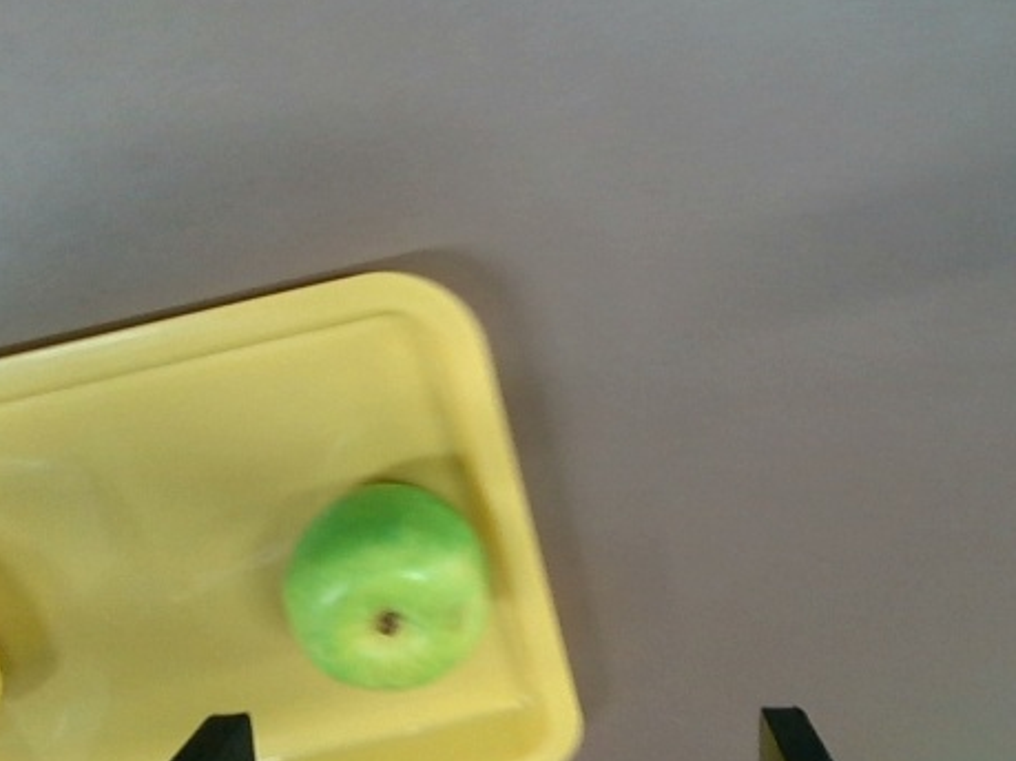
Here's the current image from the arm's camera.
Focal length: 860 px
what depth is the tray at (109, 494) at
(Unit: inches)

14.4 inches.

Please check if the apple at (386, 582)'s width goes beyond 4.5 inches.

Nope.

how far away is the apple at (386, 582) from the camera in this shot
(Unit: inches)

12.7 inches.

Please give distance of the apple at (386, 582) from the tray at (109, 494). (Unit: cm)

13.9 centimetres.

